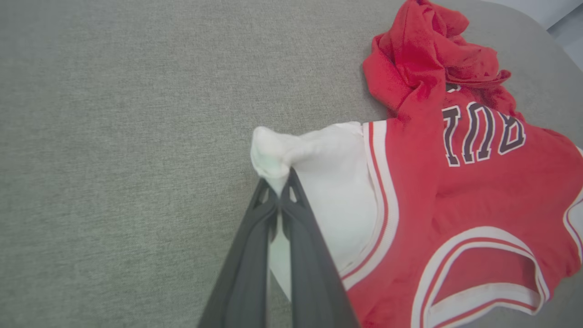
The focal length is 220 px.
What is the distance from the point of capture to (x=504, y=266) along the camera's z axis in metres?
0.175

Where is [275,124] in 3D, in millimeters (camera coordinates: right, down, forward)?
(-13, -27, 183)

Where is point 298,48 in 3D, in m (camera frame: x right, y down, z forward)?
(0.008, -0.110, 0.224)

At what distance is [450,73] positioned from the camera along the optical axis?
22.0 centimetres

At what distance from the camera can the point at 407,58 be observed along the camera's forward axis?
0.195 m

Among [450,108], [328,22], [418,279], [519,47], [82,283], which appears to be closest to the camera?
[82,283]

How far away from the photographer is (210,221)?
14.9cm

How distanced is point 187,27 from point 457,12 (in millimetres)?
259

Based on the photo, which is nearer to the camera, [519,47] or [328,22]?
[328,22]

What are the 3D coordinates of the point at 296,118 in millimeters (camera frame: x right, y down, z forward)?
(5, -33, 189)

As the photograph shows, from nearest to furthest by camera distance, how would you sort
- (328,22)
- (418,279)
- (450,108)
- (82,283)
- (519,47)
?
1. (82,283)
2. (418,279)
3. (450,108)
4. (328,22)
5. (519,47)

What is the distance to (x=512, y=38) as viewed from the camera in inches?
13.42

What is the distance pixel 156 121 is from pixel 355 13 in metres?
0.259

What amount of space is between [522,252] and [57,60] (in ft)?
1.384

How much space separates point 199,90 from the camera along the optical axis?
18.4cm

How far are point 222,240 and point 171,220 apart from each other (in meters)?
0.035

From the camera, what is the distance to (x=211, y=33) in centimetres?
21.4

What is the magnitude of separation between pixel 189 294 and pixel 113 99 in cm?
15.4

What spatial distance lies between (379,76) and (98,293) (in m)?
0.261

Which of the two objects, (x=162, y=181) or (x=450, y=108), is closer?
(x=162, y=181)

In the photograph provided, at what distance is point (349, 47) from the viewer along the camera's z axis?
0.239m

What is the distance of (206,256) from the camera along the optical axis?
0.464ft

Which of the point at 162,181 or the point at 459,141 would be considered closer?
the point at 162,181
